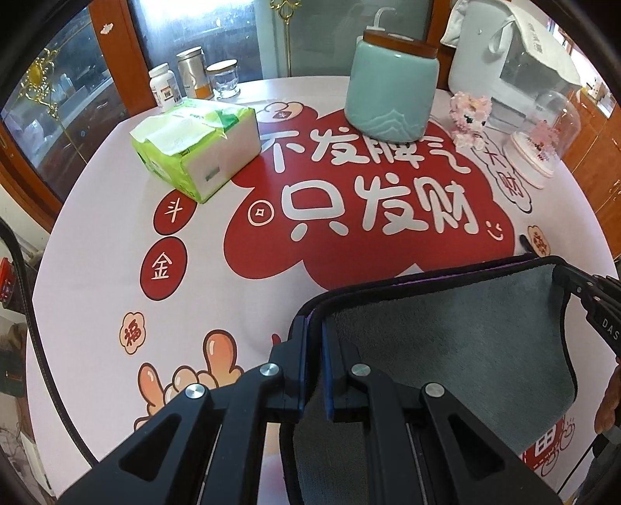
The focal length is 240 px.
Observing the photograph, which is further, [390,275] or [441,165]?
[441,165]

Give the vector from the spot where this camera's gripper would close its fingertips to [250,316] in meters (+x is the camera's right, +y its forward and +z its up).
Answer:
(-0.044, 0.046, -0.006)

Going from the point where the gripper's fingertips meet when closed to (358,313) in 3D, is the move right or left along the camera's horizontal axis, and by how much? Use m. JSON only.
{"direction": "right", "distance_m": 0.034}

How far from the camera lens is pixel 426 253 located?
0.198 metres

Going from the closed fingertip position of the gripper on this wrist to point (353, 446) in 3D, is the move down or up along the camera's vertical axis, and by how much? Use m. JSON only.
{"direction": "down", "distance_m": 0.083}

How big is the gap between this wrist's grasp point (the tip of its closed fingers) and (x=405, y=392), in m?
0.071

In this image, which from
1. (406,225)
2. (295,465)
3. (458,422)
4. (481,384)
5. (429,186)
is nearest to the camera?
(458,422)

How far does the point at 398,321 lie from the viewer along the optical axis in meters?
0.153

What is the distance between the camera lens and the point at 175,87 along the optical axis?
0.305m

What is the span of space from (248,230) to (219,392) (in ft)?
0.528

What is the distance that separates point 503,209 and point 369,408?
0.996ft

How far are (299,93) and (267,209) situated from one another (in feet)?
0.870

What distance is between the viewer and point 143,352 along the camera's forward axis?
16.1 cm

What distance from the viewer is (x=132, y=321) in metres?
0.173

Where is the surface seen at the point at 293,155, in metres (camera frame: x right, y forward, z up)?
(-0.018, 0.255, 0.123)

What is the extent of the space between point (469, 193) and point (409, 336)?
20.1 cm

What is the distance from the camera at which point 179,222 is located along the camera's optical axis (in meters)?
0.218

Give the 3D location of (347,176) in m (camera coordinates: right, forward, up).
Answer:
(0.041, 0.239, 0.091)

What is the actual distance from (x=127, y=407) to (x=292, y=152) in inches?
12.53

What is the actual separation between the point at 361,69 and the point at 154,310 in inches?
12.81

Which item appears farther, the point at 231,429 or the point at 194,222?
the point at 194,222

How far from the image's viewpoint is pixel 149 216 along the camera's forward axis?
22.4 centimetres

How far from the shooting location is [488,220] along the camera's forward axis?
0.216 meters

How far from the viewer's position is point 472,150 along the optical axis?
27.4 centimetres

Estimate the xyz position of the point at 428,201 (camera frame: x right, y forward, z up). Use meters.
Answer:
(0.126, 0.225, 0.065)

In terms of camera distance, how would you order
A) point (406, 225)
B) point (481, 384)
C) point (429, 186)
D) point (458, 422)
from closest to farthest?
point (458, 422), point (481, 384), point (406, 225), point (429, 186)

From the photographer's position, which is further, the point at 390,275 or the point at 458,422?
the point at 390,275
